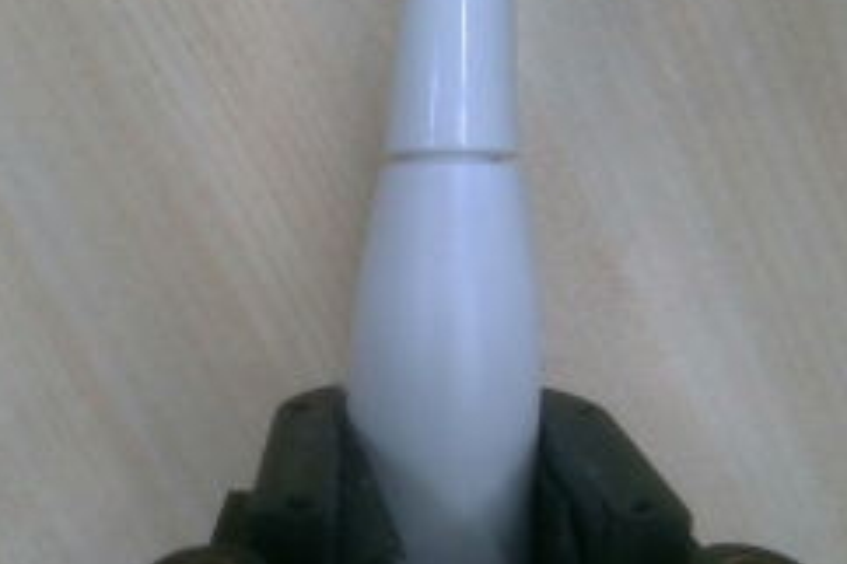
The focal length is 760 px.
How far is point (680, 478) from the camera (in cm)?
13.1
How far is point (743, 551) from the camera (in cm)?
7.2
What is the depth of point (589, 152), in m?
0.123
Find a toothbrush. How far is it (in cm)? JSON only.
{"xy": [442, 366], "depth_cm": 8.5}
